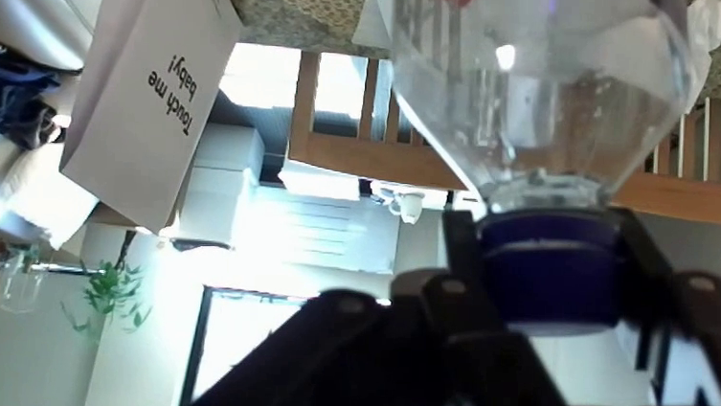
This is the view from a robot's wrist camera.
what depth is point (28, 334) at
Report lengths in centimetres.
About 434.2 centimetres.

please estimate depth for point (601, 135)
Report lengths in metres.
Roughly 0.150 metres from the viewpoint.

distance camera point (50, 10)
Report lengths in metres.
2.390 metres or so.

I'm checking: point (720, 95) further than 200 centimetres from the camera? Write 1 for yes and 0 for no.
0

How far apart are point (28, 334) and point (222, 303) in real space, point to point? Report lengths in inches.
Straight line: 44.3 inches.

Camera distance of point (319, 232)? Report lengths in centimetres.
The camera is 439.9 centimetres from point (319, 232).

